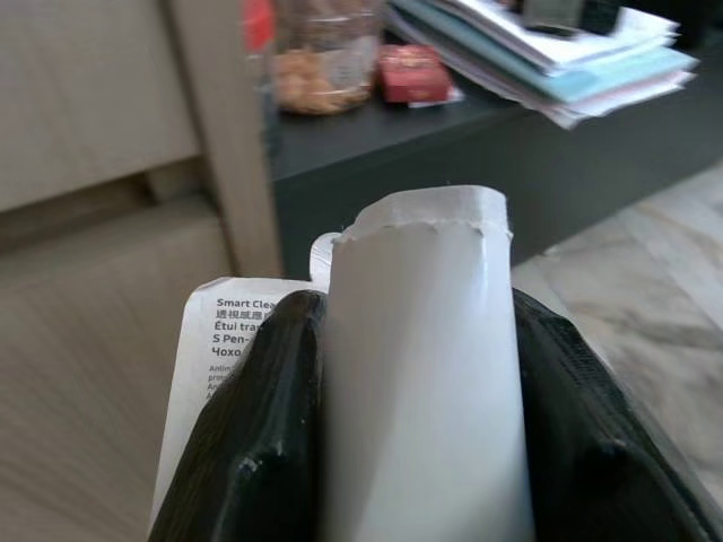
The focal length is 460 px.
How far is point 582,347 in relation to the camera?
6.9cm

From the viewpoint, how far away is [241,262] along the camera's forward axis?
140mm

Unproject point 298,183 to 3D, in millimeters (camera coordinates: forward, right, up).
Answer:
(331, -50, 63)

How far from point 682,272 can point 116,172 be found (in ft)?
4.004

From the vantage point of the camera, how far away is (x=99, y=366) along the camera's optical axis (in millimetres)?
144

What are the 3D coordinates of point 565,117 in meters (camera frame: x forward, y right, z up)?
(0.413, 0.180, 0.139)

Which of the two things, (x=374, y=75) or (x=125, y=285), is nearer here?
(x=125, y=285)

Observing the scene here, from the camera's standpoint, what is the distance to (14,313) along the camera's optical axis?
118mm

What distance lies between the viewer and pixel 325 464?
2.59 inches

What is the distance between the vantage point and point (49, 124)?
9.4cm

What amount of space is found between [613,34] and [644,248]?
818mm

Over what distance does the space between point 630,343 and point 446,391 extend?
1004mm

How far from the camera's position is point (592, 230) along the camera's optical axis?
112.1cm

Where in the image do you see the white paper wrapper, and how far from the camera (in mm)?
(418, 374), 61 mm

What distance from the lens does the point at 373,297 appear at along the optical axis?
67mm

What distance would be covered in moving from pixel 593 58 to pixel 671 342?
747 mm

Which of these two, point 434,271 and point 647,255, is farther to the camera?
point 647,255
